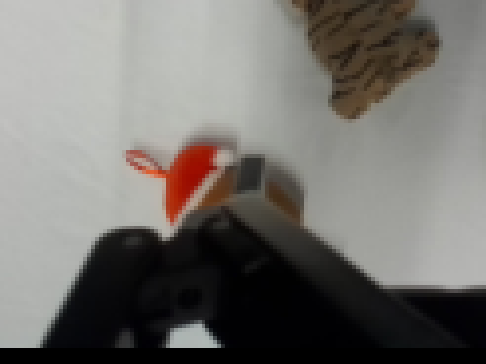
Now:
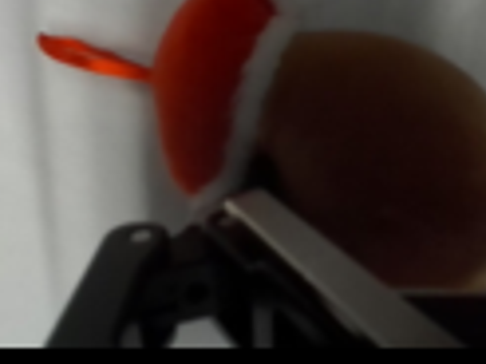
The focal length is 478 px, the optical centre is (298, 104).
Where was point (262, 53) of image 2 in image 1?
[204, 178]
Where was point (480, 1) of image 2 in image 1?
[310, 154]
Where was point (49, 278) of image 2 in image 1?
hidden
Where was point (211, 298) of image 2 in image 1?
on the gripper
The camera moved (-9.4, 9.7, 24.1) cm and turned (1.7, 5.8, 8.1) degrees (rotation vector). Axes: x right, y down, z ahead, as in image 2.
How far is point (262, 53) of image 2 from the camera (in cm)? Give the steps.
In image 1: (204, 178)
Lens distortion: small
Without the rotation = (204, 178) rotated by (-1.7, -5.8, -8.1) degrees = (165, 211)
Parallax in y = 211 − 53 = 158 px
Pixels from centre = 211 − 104 = 107 px
Depth = (focal length × move down − pixels from centre × move ahead) ÷ parallax = (478 × 9.7 − 107 × 24.1) ÷ 158 = (4636.6 − 2578.7) ÷ 158 = 2057.9 ÷ 158 = 13.0 cm
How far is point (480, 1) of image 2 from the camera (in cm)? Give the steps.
In image 1: (310, 154)
Lens distortion: small
Without the rotation = (310, 154) rotated by (-1.7, -5.8, -8.1) degrees = (270, 170)
Parallax in x = 270 − 480 = -210 px
Pixels from centre = 270 − 298 = -28 px
Depth = (focal length × move right − pixels from centre × move ahead) ÷ parallax = (478 × (-9.4) − (-28) × 24.1) ÷ (-210) = (-4493.2 − (-674.8)) ÷ (-210) = -3818.4 ÷ (-210) = 18.2 cm
